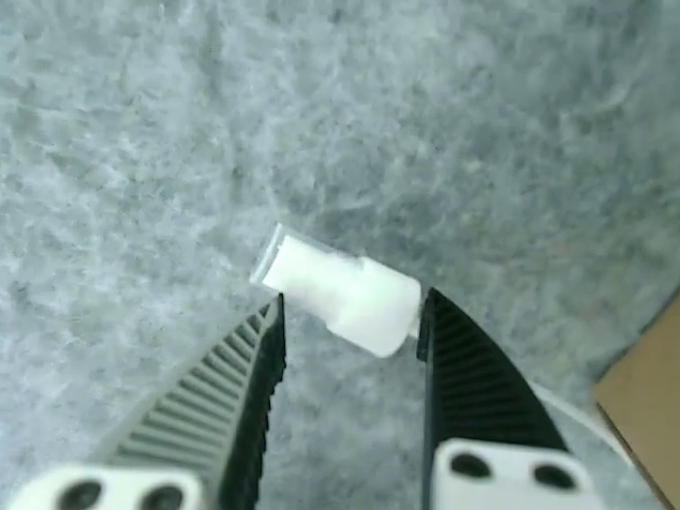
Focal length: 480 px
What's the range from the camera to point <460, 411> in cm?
roughly 8.9 cm

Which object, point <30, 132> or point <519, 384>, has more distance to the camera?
point <30, 132>

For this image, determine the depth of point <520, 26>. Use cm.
roughly 11.0 cm

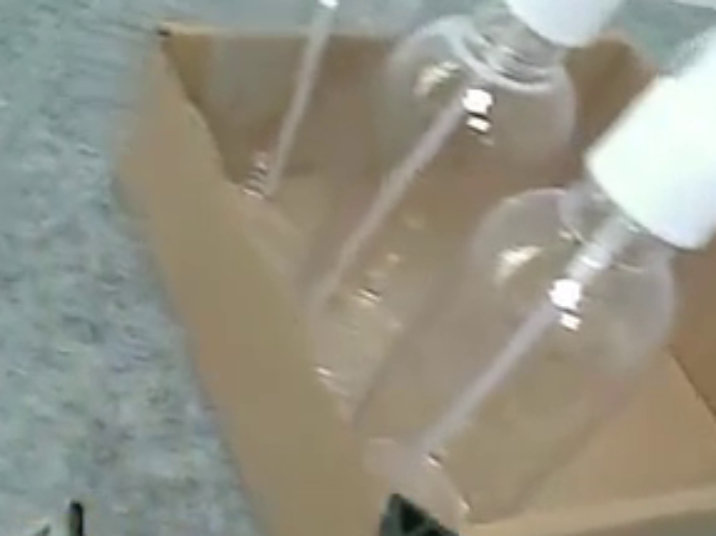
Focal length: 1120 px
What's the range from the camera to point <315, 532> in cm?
roughly 20.8 cm

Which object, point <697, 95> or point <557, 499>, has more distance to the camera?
point <557, 499>

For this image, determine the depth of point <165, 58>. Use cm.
roughly 26.9 cm

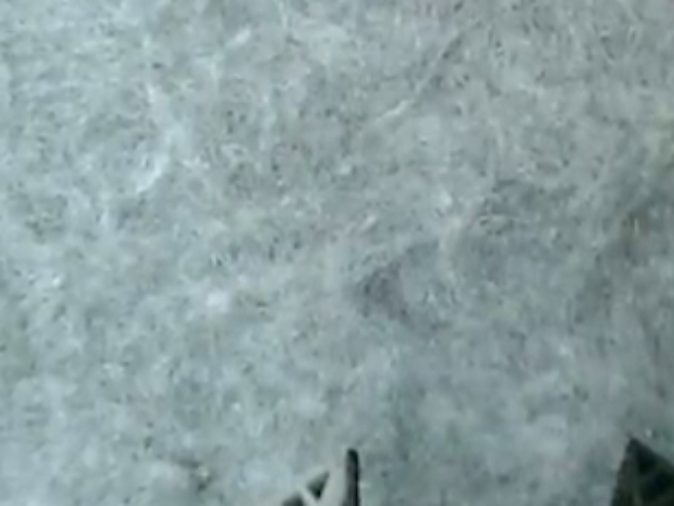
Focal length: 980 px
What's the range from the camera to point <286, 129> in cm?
roughly 18.3 cm

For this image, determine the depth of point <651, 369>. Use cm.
roughly 15.9 cm

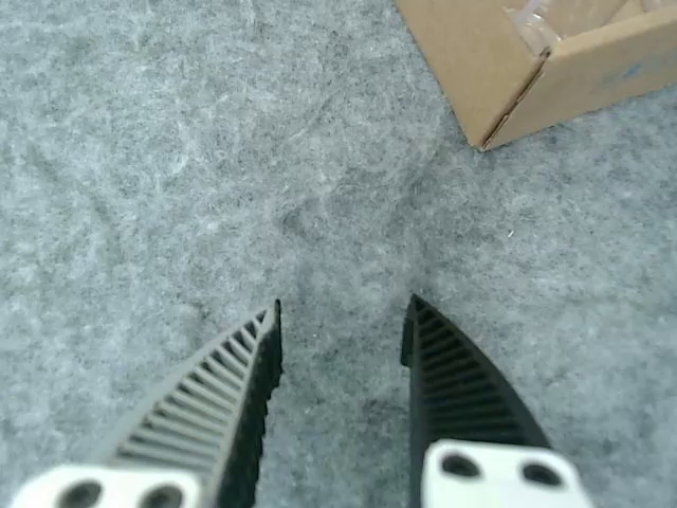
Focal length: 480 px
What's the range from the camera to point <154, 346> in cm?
roughly 15.4 cm

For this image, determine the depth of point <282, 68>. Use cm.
roughly 18.0 cm

